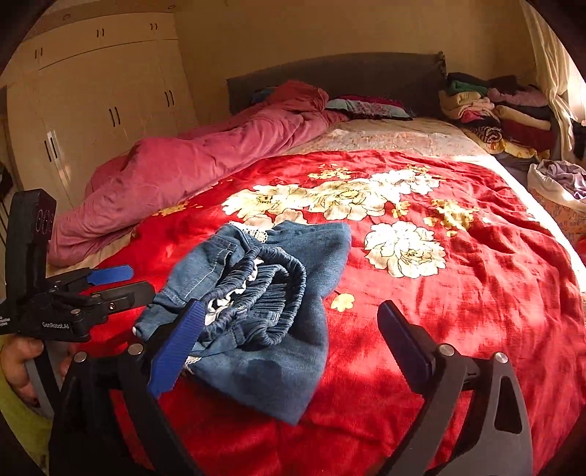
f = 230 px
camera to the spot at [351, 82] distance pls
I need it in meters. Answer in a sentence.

I'd say 1.480 m.

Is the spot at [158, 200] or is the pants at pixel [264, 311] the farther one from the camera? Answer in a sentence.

I'd go with the spot at [158, 200].

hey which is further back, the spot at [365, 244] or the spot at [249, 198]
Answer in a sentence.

The spot at [249, 198] sits farther back.

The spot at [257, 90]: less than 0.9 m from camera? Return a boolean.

false

